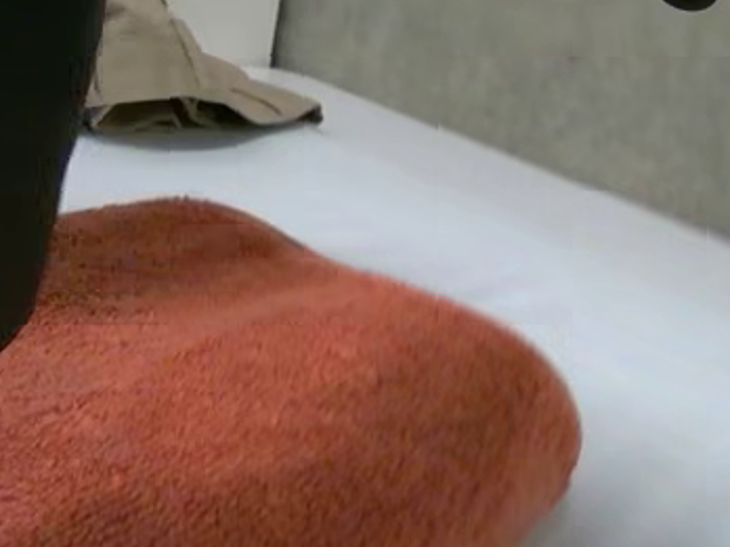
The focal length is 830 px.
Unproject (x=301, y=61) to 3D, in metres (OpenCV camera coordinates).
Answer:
(-0.068, -0.232, 0.918)

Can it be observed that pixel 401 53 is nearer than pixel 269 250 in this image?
No

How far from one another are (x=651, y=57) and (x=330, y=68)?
0.366 meters

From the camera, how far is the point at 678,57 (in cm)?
62.6

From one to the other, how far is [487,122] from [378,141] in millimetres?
127

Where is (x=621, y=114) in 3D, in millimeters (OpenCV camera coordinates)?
(212, -131, 667)

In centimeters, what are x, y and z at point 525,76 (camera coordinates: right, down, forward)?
(14.3, -17.4, 72.4)

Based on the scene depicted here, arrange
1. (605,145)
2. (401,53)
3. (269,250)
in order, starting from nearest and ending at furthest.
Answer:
(269,250), (605,145), (401,53)

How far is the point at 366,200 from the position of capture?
1.723 feet

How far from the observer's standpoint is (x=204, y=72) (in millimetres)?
536

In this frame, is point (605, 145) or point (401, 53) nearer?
point (605, 145)

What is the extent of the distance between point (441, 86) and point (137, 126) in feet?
1.107

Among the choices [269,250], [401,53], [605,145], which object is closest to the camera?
[269,250]

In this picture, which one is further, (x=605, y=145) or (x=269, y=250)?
(x=605, y=145)

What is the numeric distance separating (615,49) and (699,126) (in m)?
0.096

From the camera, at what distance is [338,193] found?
524mm

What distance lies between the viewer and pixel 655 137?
65.0cm

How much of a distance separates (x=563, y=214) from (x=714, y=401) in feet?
0.857

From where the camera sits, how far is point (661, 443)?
30.8 centimetres

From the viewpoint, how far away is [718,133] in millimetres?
614

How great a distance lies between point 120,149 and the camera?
51.5 centimetres

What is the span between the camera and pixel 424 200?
0.551m

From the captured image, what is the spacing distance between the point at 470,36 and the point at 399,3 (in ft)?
0.308
